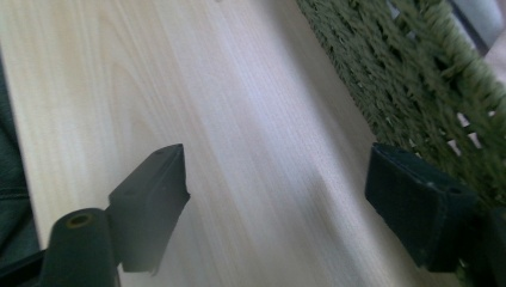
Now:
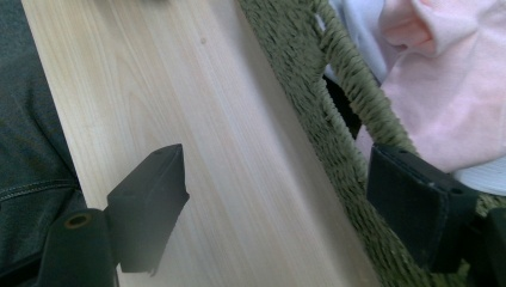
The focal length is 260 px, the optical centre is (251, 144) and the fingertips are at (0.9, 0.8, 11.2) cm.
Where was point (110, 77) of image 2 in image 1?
[88, 42]
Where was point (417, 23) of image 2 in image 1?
out of view
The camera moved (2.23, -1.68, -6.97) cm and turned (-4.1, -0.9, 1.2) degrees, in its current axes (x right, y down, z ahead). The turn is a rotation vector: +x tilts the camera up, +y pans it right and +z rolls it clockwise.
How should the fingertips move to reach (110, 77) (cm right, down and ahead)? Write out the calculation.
In image 1: (88, 42)
Lens distortion: small
With the camera's turn undone = (88, 42) rotated by (4.1, 0.9, -1.2) degrees = (86, 25)
Parallax in y = 25 - 77 = -52 px
Pixels from centre = 25 - 144 = -119 px
Depth = (focal length × move down - pixels from centre × move ahead) / parallax = (260 × (-1.68) - (-119) × (-6.97)) / (-52) = (-436.8 - 829.43) / (-52) = -1266.23 / (-52) = 24.4 cm
Right of the camera ≈ -13.4 cm
Down from the camera ≈ -6.3 cm
Offset = (right, down, depth) - fingertips = (-13.4, -6.3, 24.4) - (0.9, 0.8, 11.2) = (-14.3, -7.1, 13.2) cm
Between the fingers? no
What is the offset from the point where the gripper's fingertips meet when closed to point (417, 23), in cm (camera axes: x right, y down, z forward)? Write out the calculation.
In image 1: out of view, so can't triangulate
Depth by eye ≈ 15.7 cm
Right of the camera = (x - centre x) × depth / focal length = (417 - 251) × 15.7 / 260 = 10.0 cm
Down from the camera = (y - centre y) × depth / focal length = (23 - 144) × 15.7 / 260 = -7.3 cm
Offset = (right, down, depth) - fingertips = (10.0, -7.3, 15.7) - (0.9, 0.8, 11.2) = (9.1, -8.1, 4.5) cm
Between the fingers? no
